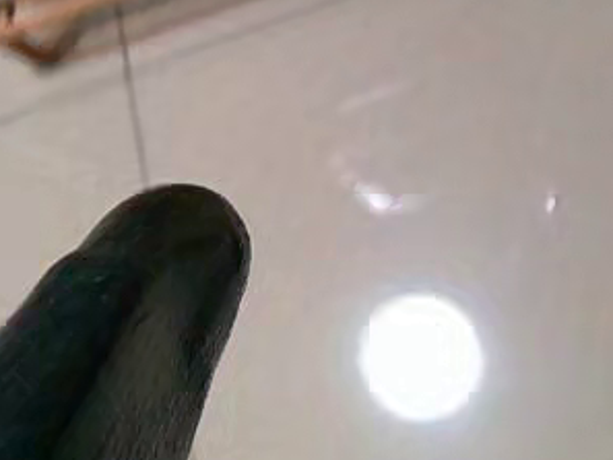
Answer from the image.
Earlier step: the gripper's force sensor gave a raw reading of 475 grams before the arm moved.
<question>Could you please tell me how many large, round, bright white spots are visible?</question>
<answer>One</answer>
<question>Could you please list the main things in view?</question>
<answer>Dark rounded gripper finger, shiny pale tiled floor, blurry brownish object</answer>
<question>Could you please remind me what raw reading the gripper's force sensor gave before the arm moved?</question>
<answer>The force sensor gave a raw reading of 475 grams.</answer>
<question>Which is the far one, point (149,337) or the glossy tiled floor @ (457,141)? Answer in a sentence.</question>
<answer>Depth comparison of point (149,337) and the glossy tiled floor @ (457,141): the farther is the glossy tiled floor @ (457,141).</answer>
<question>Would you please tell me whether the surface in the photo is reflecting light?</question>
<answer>Yes, it is.</answer>
